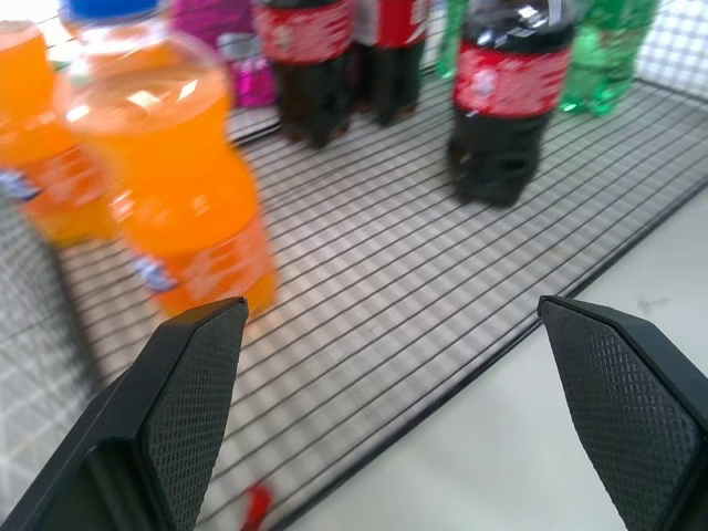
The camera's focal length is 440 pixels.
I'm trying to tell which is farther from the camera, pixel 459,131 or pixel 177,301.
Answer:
Pixel 459,131
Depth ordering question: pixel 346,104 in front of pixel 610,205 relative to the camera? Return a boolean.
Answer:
False
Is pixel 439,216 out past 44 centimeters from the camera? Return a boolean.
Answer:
False
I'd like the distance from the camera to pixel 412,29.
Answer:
30.9 centimeters
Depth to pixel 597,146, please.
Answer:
34.0 centimeters
